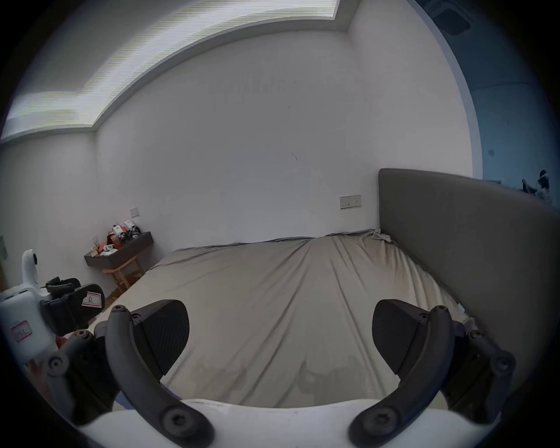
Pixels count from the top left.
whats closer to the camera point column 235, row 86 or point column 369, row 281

point column 369, row 281

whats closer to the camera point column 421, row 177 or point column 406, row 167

point column 421, row 177

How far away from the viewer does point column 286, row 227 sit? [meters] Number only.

1.344

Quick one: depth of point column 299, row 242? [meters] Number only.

1.293

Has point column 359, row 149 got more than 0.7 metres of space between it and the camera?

yep

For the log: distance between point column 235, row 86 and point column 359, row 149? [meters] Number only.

1.102

